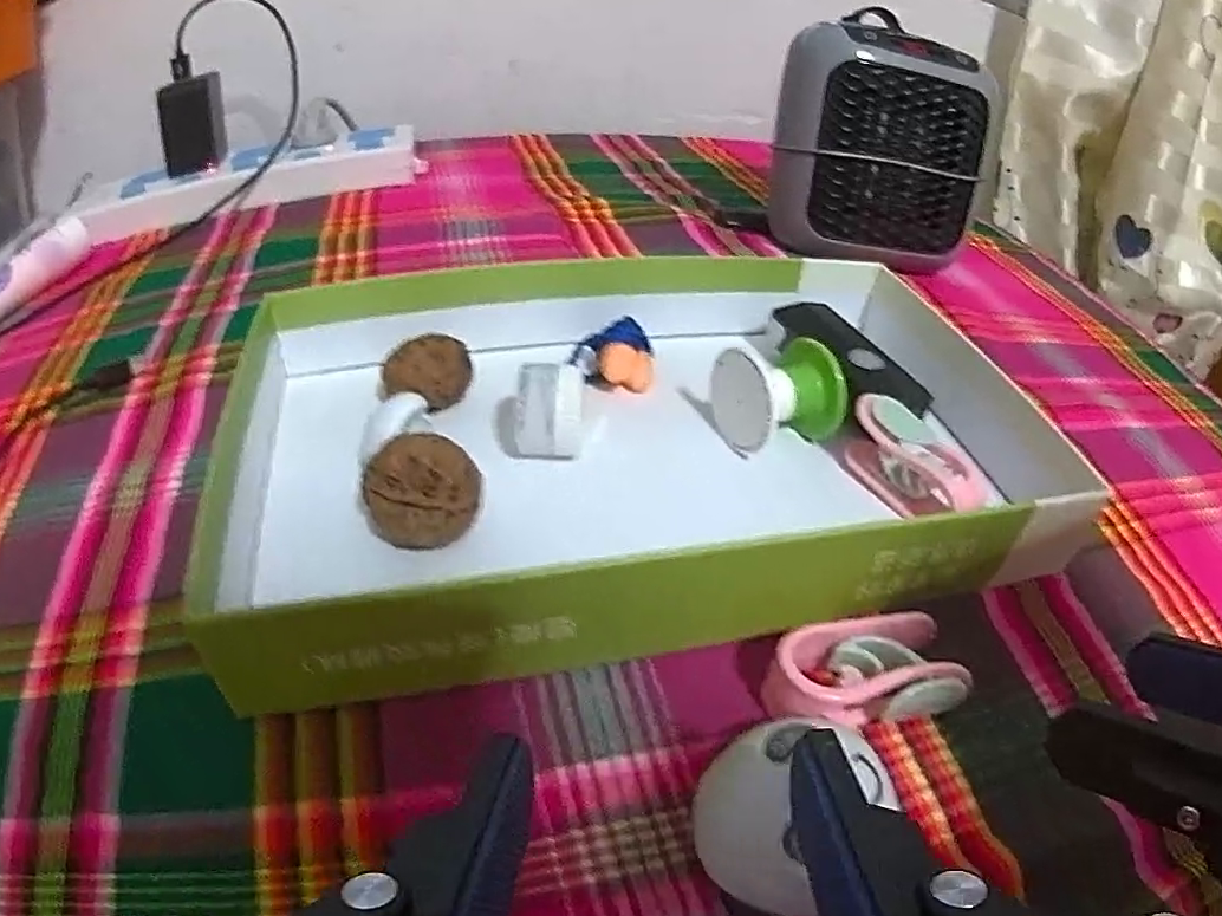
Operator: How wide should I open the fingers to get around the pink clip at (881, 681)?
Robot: Maybe 24 millimeters.
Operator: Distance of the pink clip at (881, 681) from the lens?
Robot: The depth is 153 millimeters.
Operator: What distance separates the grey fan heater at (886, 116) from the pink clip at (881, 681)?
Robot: I get 288 millimeters.
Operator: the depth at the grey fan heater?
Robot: About 293 millimeters from the camera.
